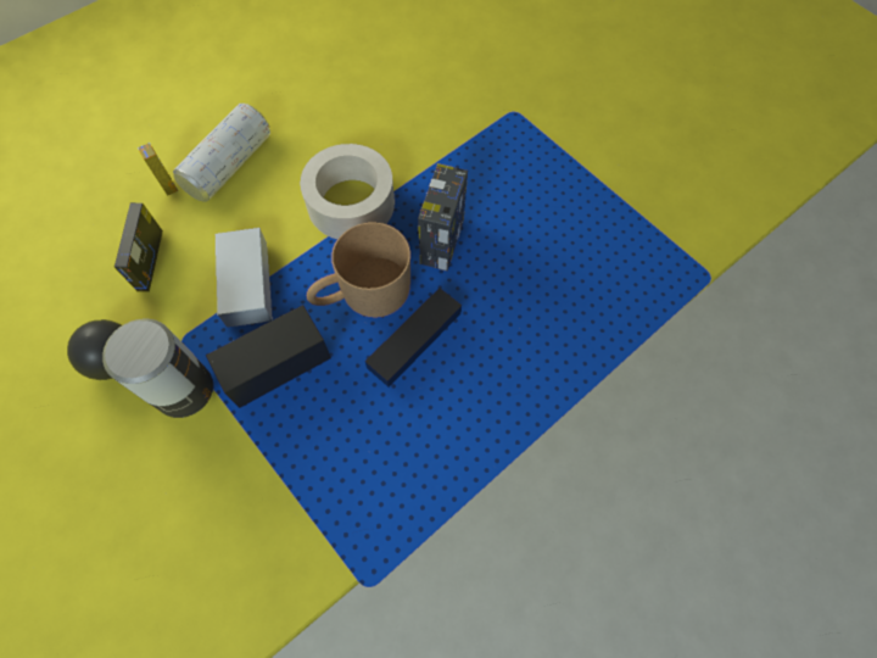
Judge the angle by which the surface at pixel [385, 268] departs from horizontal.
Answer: 0 degrees
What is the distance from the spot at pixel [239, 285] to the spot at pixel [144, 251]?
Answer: 0.129 meters
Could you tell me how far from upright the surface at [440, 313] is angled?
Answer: 89 degrees
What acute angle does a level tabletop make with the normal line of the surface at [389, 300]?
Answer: 2 degrees
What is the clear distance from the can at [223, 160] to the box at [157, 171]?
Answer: 0.005 meters
